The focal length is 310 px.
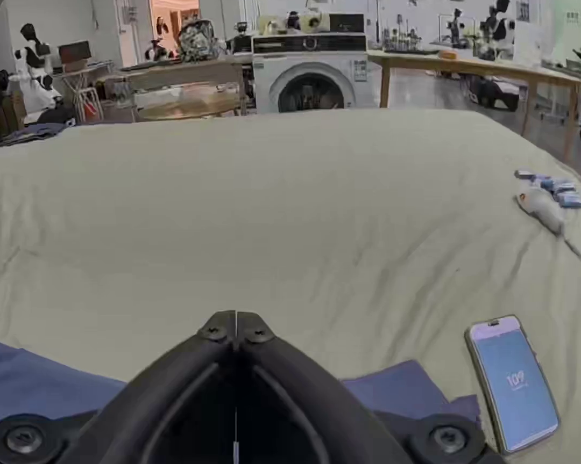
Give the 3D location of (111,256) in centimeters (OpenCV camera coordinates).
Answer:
(-26.6, 4.6, 40.8)

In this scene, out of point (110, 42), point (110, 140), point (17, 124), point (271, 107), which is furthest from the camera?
point (110, 42)

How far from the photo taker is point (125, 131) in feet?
3.093

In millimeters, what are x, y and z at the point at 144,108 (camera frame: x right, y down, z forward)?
(-1003, -848, 1833)

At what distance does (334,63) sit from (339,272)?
1319 millimetres

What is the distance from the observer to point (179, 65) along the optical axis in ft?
4.717

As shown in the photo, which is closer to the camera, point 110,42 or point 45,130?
point 45,130

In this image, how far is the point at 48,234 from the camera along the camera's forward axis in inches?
17.12

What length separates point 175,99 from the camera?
1.918 meters

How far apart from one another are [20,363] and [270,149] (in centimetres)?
68.3

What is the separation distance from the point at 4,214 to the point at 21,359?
44.1 centimetres

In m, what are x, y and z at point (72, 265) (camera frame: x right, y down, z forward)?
(-0.324, 0.064, 0.383)

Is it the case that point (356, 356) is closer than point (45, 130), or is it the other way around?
point (356, 356)

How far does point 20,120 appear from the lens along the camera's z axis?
3.266 m

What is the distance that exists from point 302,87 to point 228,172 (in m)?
1.048

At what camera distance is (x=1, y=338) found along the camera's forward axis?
0.839ft

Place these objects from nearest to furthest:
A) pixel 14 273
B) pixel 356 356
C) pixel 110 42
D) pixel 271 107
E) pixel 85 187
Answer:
pixel 356 356 < pixel 14 273 < pixel 85 187 < pixel 271 107 < pixel 110 42

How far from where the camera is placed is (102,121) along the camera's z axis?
3.531 metres

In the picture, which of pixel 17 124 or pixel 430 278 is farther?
pixel 17 124

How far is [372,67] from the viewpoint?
139.4 centimetres

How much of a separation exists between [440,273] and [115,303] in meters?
0.420

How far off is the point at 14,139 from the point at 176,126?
2.386 feet

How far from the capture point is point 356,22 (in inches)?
255.58
